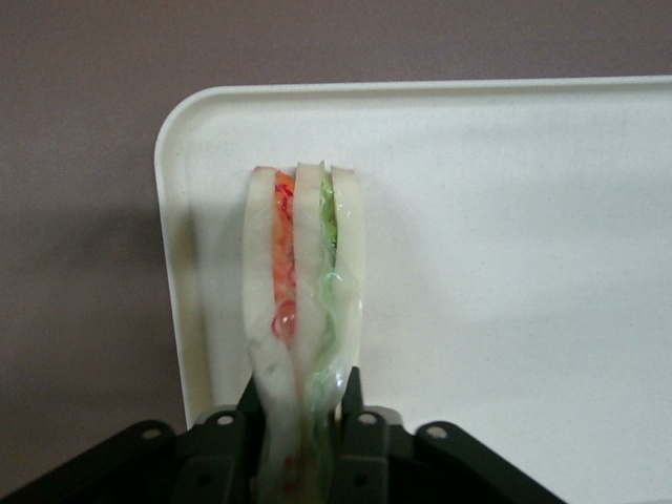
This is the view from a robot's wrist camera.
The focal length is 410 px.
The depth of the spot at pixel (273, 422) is 12 cm.
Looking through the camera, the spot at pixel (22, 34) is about 18 cm away.
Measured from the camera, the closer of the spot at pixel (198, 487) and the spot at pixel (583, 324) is the spot at pixel (198, 487).
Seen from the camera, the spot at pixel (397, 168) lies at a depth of 20 cm.
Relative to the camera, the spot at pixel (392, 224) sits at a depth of 21 cm.
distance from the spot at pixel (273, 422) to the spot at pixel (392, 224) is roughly 12 cm
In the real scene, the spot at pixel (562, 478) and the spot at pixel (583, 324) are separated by 9 cm, point to point.
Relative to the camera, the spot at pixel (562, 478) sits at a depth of 24 cm.
